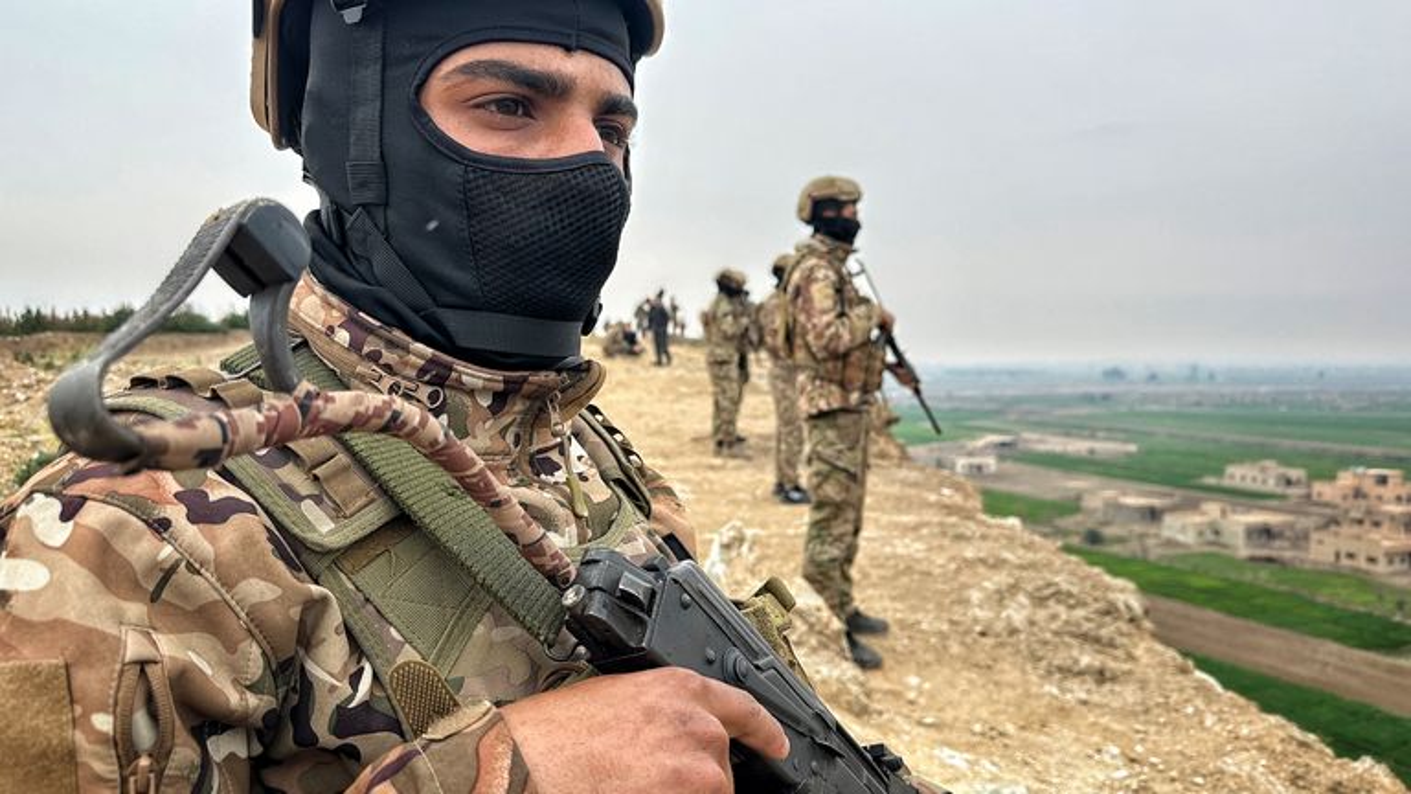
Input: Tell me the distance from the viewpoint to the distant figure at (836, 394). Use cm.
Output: 356.3
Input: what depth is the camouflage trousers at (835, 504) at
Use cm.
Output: 349.2
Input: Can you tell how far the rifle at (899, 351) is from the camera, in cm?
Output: 420.5
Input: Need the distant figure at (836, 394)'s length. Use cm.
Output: 168.0
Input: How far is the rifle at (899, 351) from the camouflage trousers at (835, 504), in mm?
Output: 964
